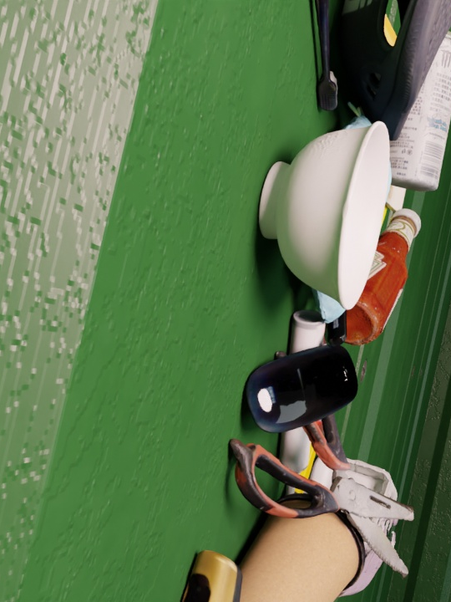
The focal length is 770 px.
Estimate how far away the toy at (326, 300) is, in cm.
60.6
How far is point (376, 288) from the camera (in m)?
0.740
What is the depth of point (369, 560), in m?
0.826
